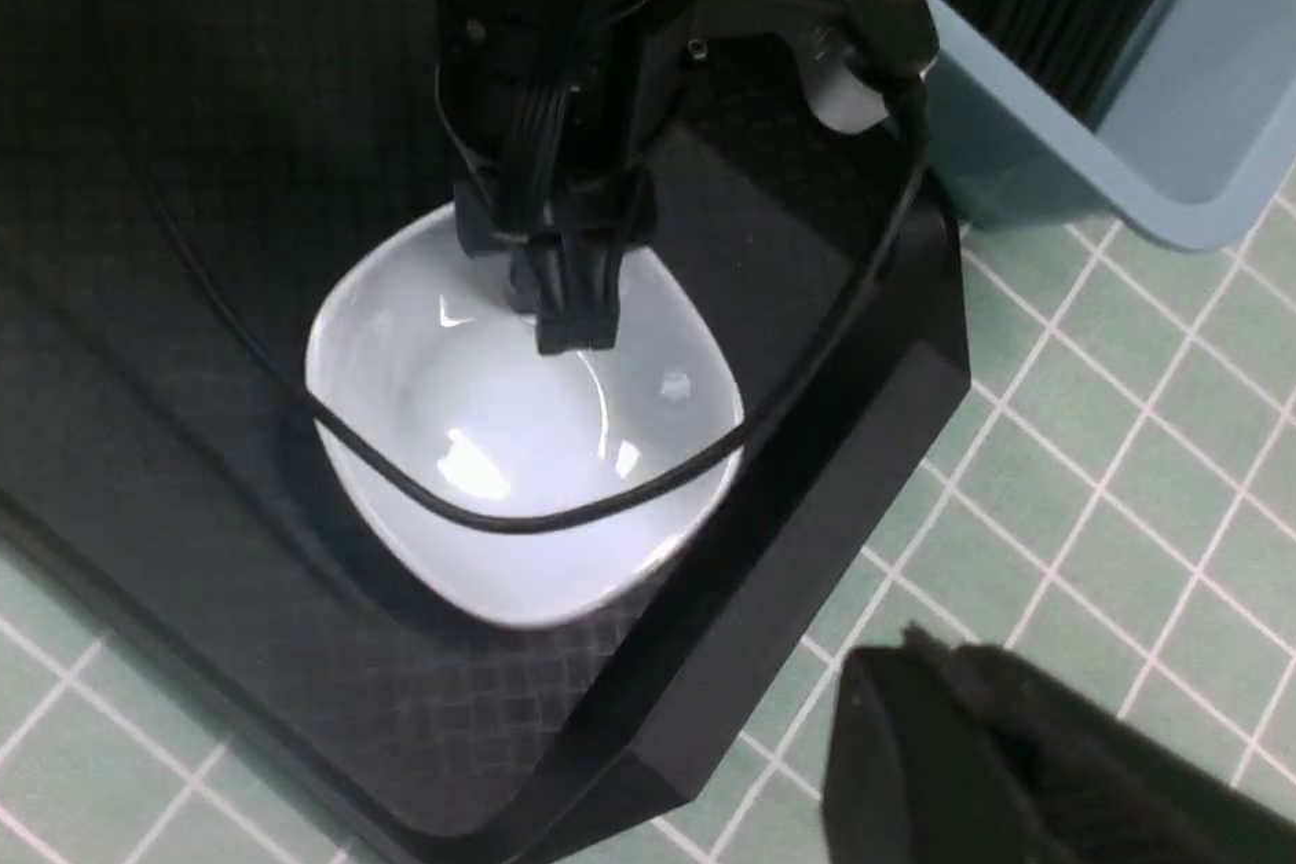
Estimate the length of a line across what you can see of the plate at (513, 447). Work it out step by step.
Real size ≈ 13.2 cm
Edge pixels: (404, 229), (642, 579)
Size in pixels = sqrt((642 - 404)^2 + (579 - 229)^2) = 423 px
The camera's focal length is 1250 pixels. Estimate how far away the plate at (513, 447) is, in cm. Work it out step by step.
Depth = focal length * real size / size in pixels = 1250 * 13.2 / 423 = 39.0 cm
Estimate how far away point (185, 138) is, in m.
0.40
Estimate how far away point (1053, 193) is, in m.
0.41
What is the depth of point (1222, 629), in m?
0.45
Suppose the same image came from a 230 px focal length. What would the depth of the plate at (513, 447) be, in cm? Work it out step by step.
Depth = focal length * real size / size in pixels = 230 * 13.2 / 423 = 7.2 cm
